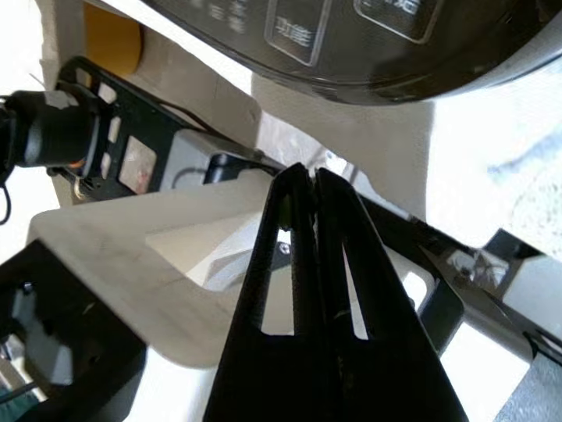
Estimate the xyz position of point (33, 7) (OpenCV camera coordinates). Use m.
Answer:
(-0.318, -0.261, 0.627)

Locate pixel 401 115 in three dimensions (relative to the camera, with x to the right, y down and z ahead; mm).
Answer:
(85, -68, 357)

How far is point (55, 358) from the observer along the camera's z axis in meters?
0.23

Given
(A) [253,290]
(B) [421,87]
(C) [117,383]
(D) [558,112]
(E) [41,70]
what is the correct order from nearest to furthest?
(A) [253,290] → (B) [421,87] → (C) [117,383] → (D) [558,112] → (E) [41,70]

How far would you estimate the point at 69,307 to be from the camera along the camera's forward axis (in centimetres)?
22.9

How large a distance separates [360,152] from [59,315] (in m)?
0.25

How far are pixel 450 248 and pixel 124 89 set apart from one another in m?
0.37

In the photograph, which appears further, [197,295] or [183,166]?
[183,166]

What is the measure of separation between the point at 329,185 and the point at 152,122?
43.2 cm

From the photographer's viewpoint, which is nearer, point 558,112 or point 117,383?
point 117,383

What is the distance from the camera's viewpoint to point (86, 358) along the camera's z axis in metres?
0.22

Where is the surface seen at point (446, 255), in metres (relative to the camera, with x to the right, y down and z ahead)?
(0.138, 0.037, 0.424)

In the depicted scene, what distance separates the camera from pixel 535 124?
0.992ft

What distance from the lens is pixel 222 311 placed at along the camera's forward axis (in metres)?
0.25

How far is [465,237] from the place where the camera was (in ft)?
1.20

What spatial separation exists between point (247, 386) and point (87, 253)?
7.89 inches

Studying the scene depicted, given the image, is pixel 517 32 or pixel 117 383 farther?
pixel 117 383

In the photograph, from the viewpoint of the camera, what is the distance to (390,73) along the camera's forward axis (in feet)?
0.44

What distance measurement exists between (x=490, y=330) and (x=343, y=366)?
1.020 feet

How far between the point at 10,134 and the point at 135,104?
126 mm

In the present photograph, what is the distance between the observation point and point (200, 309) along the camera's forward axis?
0.804 feet

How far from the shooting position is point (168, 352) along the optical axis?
213mm

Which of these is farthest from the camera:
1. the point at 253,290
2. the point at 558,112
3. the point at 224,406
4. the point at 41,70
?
the point at 41,70
